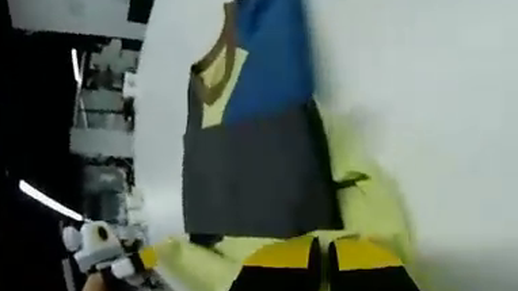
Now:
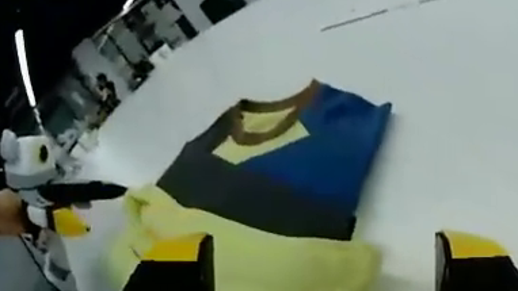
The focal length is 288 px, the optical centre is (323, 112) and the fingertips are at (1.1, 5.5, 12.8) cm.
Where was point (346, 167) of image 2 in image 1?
[286, 57]
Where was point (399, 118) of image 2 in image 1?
out of view
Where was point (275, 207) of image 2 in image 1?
[262, 137]
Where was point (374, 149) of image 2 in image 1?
[301, 25]
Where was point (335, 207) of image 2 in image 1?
[298, 102]
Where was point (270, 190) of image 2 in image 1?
[252, 124]
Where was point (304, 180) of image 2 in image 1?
[267, 94]
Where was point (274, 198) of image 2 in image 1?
[256, 128]
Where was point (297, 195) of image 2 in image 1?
[268, 112]
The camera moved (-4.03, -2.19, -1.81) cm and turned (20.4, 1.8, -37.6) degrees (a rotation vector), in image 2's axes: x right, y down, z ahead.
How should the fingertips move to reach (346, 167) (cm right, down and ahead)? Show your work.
In image 1: (286, 57)
Lens distortion: small
Without the rotation = (286, 57) rotated by (-20.4, -1.8, 37.6) degrees = (286, 139)
Shift in x = 286 - 346 = -60 px
Pixels from centre = 286 - 323 = -37 px
Depth = (focal length * move right - pixels from centre * move ahead) / shift = (288 * (-4.03) - (-37) * (-1.81)) / (-60) = (-1160.64 - 66.97) / (-60) = -1227.61 / (-60) = 20.5 cm
Right of the camera = (x - centre x) * depth / focal length = (346 - 323) * 20.5 / 288 = 1.6 cm
Down from the camera = (y - centre y) * depth / focal length = (167 - 112) * 20.5 / 288 = 3.9 cm
From the fingertips = (right, down, depth) - fingertips = (1.6, 3.9, 20.5) - (1.1, 5.5, 12.8) = (0.5, -1.6, 7.7) cm
Between the fingers? no
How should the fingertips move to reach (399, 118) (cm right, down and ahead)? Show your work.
In image 1: out of view, so can't triangulate
Depth ≈ 23.4 cm
Right of the camera ≈ 6.4 cm
Down from the camera ≈ 0.5 cm
From the fingertips = (right, down, depth) - fingertips = (6.4, 0.5, 23.4) - (1.1, 5.5, 12.8) = (5.3, -5.0, 10.6) cm
Between the fingers? no
